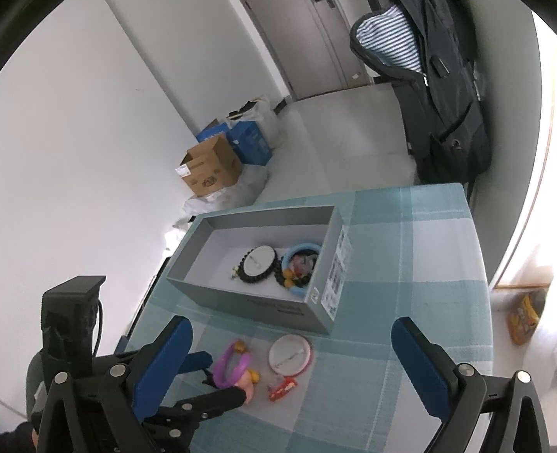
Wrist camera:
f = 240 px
Input: Estimate the distance from the camera to the spot at pixel (463, 223). I need it in mm. Tell me briefly.
Output: 193 millimetres, roughly.
Input: What distance separates the spot at pixel (138, 345) from the camera? I need it in mm. Tell me briefly.
Output: Looks like 280 millimetres.
Input: Judging from the image, how far is the spot at pixel (251, 370) from the spot at pixel (138, 345)? I need it in mm. Tell me briefly.
Output: Roughly 215 millimetres.
Input: Please report the distance between the lens and the spot at pixel (346, 112). I need it in mm. Tell me briefly.
Output: I'd say 1610 millimetres.
Input: What's the straight distance from the spot at pixel (463, 223) over to the spot at pixel (206, 182)? I need it in mm. Tell me briefly.
Output: ~1162 millimetres
Input: Estimate the distance from the camera to the spot at pixel (206, 182). I need it in mm. Tell me briefly.
Output: It's 1186 millimetres away.
